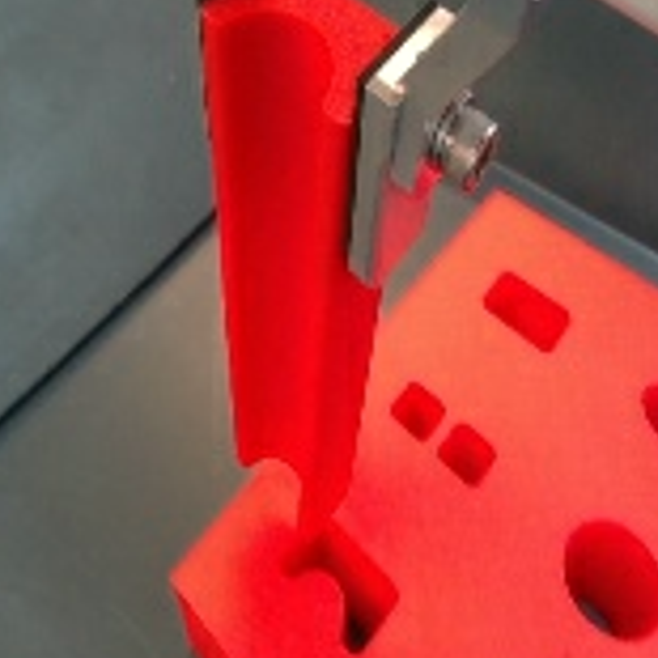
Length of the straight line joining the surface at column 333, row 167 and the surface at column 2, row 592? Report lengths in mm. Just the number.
250

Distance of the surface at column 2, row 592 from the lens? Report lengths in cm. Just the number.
29

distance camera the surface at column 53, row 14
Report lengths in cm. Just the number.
37

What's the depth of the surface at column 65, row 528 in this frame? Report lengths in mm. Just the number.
305

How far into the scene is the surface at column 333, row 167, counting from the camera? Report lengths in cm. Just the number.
12

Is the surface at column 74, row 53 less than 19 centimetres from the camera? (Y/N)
N.

